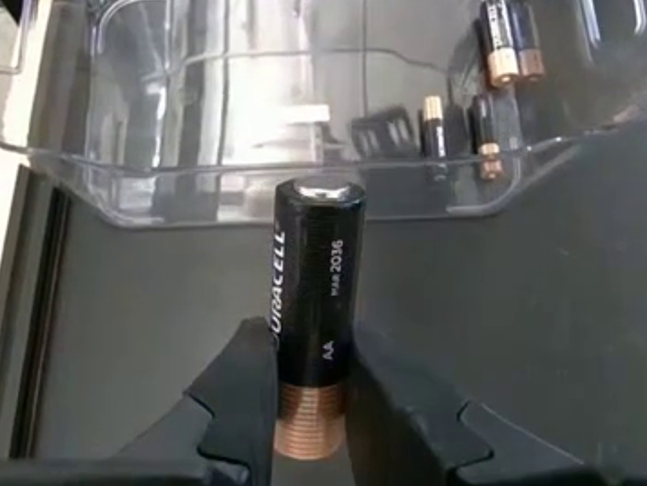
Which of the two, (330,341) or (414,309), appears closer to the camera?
(330,341)

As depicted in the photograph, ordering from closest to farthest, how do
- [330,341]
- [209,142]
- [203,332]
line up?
[330,341] → [203,332] → [209,142]

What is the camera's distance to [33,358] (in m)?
0.265

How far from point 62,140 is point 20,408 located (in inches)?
5.41

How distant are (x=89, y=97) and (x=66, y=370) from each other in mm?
150

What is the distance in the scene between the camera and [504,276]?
0.296 meters

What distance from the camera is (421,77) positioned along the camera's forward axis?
0.330 meters

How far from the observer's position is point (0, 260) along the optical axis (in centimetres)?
26.5

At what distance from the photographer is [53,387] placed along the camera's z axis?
0.867 feet

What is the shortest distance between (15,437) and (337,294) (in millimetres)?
225

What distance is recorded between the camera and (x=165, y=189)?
11.77 inches

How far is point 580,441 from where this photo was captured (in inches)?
10.84

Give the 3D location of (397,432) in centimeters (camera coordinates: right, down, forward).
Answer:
(0.9, 2.3, 7.4)

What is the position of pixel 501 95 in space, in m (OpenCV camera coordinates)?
(0.094, -0.079, 0.330)

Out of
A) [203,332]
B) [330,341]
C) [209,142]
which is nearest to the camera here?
[330,341]

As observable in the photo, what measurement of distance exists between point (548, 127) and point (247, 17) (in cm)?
17.6

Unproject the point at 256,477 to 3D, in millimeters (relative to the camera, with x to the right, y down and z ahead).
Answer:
(-7, 25, 60)

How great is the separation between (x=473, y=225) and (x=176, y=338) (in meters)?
0.157

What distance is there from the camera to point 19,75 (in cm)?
29.9

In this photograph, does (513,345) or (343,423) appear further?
(513,345)

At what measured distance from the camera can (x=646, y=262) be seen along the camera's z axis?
30.4 cm

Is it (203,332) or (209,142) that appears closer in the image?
(203,332)

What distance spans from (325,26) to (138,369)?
21.4 centimetres
